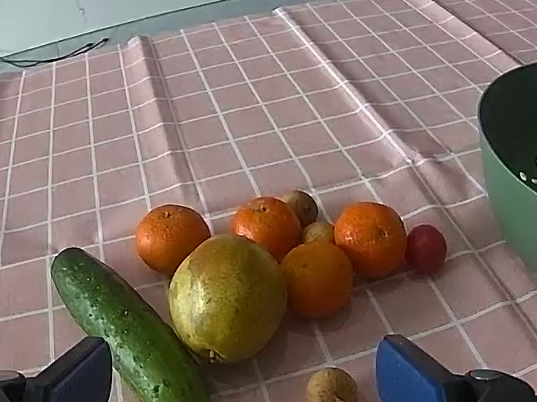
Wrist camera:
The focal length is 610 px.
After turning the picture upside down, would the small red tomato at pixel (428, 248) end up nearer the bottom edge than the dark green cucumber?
yes
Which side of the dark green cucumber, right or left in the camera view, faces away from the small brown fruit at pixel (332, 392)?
left
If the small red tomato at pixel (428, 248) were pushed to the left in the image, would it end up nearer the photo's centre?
yes
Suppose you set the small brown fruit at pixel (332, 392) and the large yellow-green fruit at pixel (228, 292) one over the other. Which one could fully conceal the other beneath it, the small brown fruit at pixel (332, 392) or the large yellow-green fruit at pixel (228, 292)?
the large yellow-green fruit
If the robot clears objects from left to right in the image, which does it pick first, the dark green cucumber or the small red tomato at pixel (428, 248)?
the dark green cucumber
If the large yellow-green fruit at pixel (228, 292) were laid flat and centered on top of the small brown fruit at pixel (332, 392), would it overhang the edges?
yes
